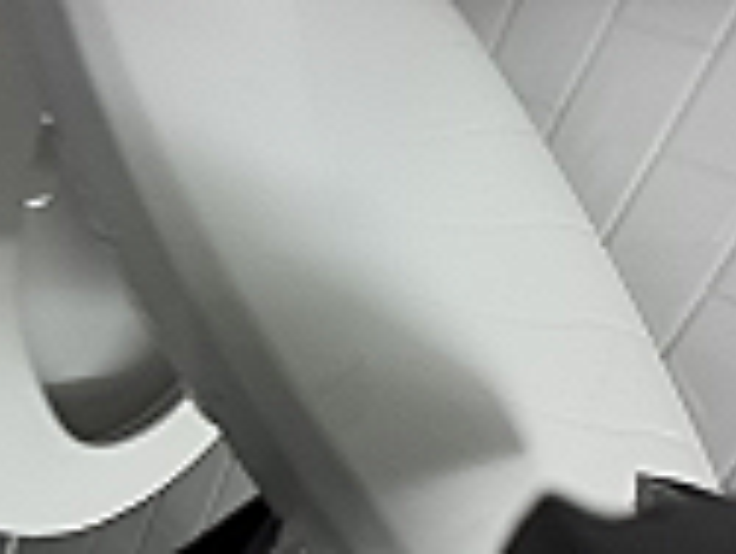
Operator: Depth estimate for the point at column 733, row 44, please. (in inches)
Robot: 16.5 in.
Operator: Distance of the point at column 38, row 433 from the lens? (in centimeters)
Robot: 34.9 cm.
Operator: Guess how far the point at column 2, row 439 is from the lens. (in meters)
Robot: 0.327 m.
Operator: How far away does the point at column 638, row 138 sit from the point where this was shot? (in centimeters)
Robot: 43.9 cm.
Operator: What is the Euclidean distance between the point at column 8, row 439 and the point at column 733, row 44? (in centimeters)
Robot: 59.8 cm.
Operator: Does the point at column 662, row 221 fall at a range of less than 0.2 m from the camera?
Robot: No.
